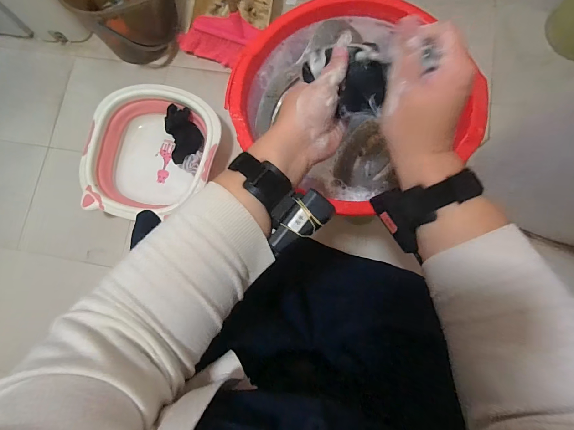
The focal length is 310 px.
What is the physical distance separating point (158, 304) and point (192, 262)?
42 millimetres

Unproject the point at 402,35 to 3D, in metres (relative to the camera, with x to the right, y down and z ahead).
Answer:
(0.093, -0.147, 0.258)

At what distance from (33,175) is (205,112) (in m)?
0.544

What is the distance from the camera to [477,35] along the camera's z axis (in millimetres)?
912

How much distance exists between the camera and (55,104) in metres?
0.839

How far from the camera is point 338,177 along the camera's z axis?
1.588 feet

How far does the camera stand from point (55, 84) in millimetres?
839

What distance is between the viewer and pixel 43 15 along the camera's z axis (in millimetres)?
780

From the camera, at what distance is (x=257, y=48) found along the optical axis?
0.487 metres

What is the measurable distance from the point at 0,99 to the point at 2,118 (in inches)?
2.43

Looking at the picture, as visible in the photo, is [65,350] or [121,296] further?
[121,296]

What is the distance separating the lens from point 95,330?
0.713 ft

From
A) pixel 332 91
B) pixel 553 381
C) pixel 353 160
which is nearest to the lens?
pixel 553 381

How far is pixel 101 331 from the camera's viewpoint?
219 mm

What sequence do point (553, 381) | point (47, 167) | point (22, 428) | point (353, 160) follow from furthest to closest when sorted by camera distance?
point (47, 167), point (353, 160), point (553, 381), point (22, 428)

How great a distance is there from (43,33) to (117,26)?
34.4 centimetres

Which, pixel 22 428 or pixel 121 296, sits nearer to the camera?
pixel 22 428

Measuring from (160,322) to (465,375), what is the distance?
0.851ft

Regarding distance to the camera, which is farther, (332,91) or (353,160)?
(353,160)

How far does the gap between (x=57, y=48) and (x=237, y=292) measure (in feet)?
3.354

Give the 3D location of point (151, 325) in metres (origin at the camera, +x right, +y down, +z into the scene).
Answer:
(-0.109, 0.088, 0.238)

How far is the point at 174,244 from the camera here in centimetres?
25.7

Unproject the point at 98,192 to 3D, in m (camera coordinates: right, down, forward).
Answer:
(-0.469, -0.054, 0.717)
